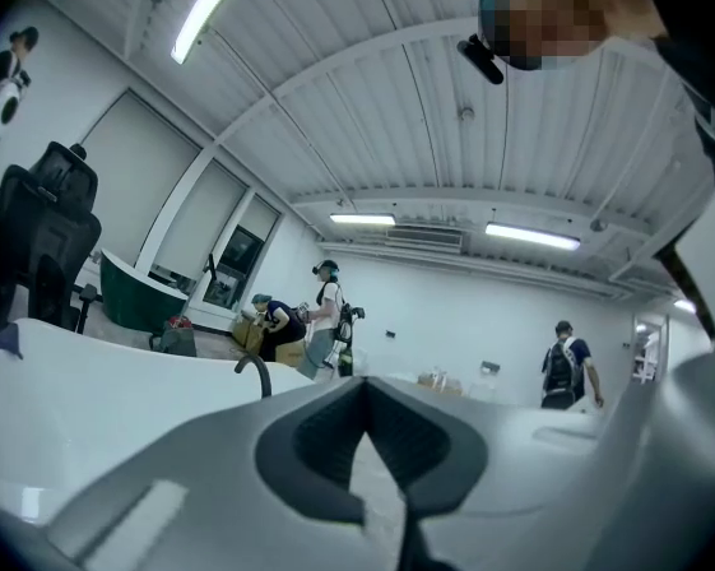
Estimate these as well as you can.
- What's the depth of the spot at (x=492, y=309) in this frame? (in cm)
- Roughly 268.2 centimetres from the viewpoint.
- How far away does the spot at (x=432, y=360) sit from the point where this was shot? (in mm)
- Approximately 2845 millimetres.
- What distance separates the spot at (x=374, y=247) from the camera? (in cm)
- I'd say 349.8 centimetres.
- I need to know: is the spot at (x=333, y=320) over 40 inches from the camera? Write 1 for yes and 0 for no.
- 1
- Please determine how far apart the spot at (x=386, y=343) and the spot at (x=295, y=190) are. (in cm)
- approx 316.6 centimetres
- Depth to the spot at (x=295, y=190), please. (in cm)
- Its depth is about 311.0 centimetres.
